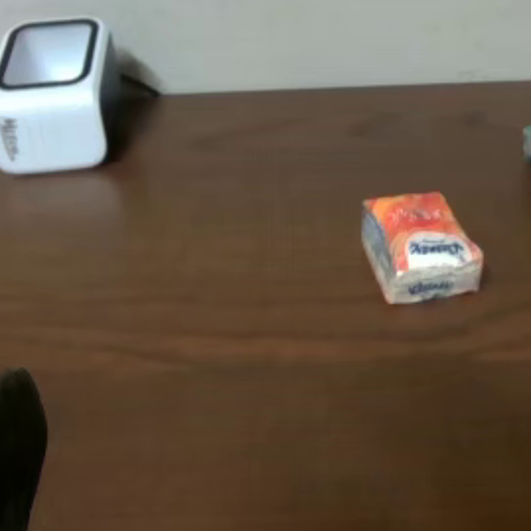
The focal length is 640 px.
Give me the width of the small packet at pixel (x=425, y=255), please. Use centimeters. Tell me briefly.
6.1cm wide.
How far into the scene is the small packet at pixel (x=425, y=255), counting from the camera? Use centimeters. Tell me briefly.
35.2cm, roughly.
